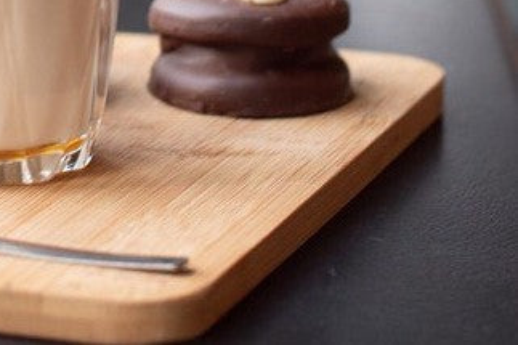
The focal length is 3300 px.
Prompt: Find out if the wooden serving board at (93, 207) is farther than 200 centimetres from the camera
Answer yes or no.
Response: No

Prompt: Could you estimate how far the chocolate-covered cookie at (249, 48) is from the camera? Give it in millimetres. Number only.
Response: 921

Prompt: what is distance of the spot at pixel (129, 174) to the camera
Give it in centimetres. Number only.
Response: 87.1

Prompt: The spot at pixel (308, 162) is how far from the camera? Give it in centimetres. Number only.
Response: 87.6

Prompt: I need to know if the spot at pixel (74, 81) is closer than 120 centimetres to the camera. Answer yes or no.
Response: Yes

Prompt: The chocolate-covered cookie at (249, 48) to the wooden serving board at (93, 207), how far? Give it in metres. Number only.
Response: 0.095

